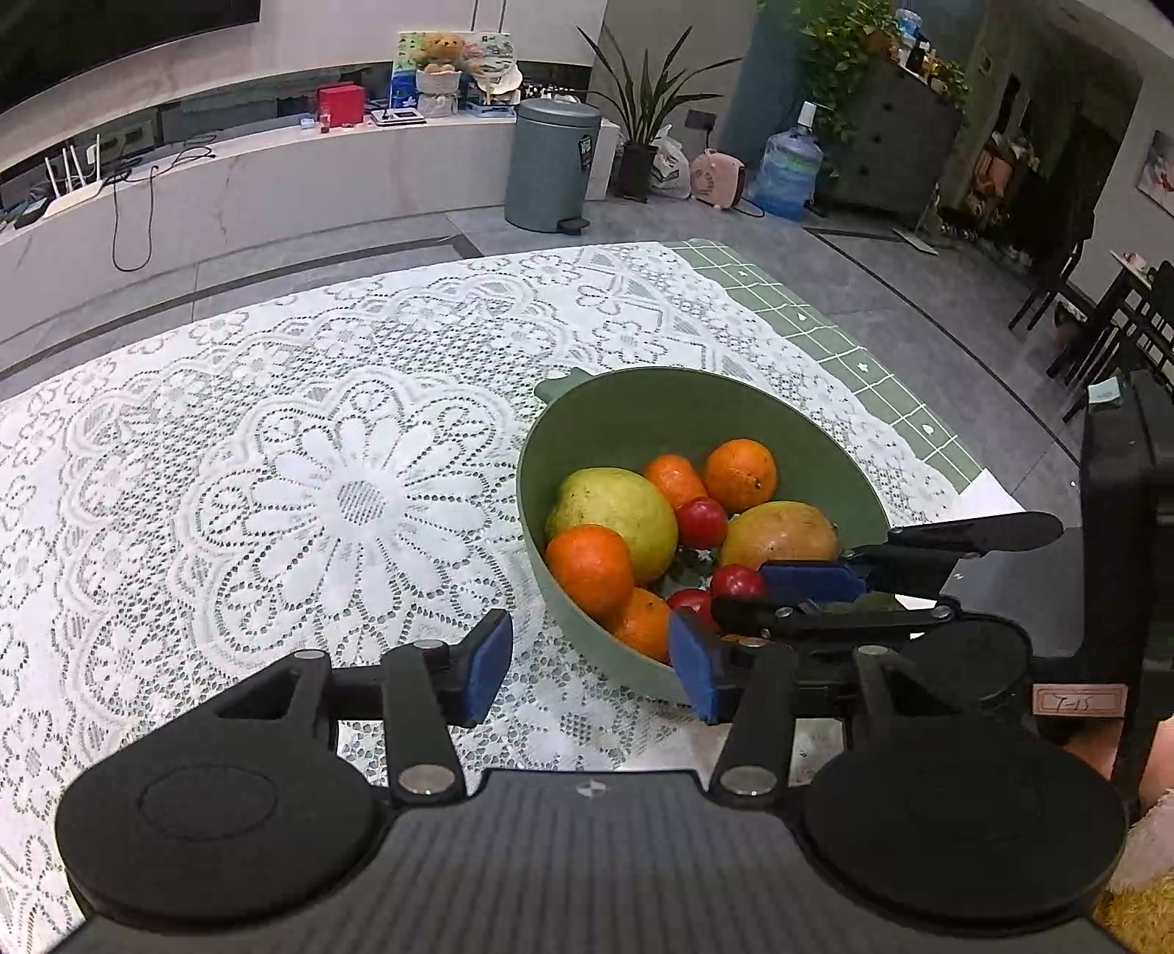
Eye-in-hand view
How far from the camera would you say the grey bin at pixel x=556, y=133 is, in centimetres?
Around 131.3 centimetres.
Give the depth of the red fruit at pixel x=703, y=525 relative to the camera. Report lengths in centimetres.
Around 29.3 centimetres.
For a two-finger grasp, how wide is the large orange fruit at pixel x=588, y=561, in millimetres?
Around 34 millimetres.
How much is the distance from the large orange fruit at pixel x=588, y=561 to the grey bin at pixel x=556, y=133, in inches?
Around 59.3 inches.
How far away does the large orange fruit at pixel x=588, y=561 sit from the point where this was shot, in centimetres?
Around 22.7 centimetres.
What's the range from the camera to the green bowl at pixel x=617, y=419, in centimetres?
Around 31.3 centimetres.
